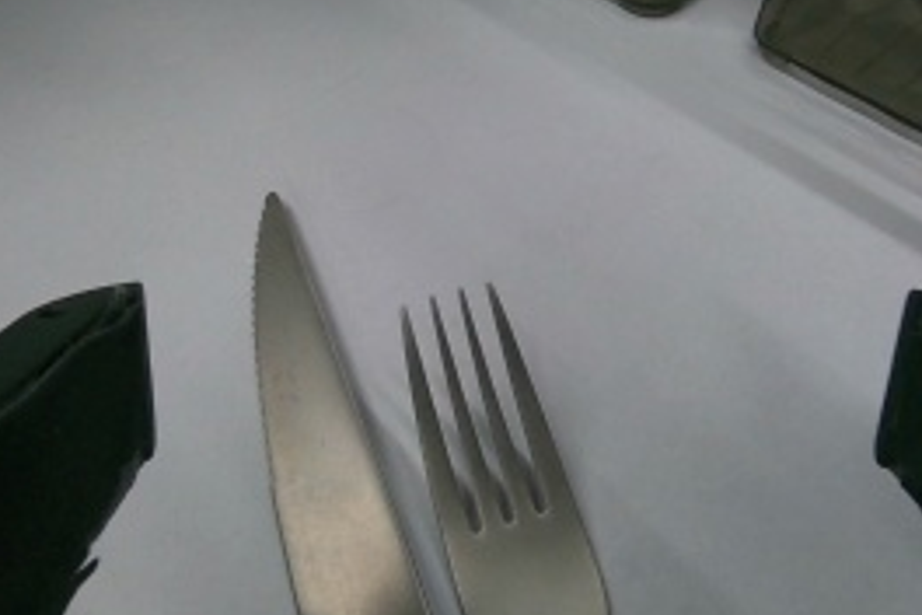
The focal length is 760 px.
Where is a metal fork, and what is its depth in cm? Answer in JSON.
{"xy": [532, 592], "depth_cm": 12.2}
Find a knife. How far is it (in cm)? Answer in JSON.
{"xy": [357, 592], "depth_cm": 12.3}
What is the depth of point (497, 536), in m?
0.13
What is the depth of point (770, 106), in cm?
19.1
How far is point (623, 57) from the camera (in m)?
0.21
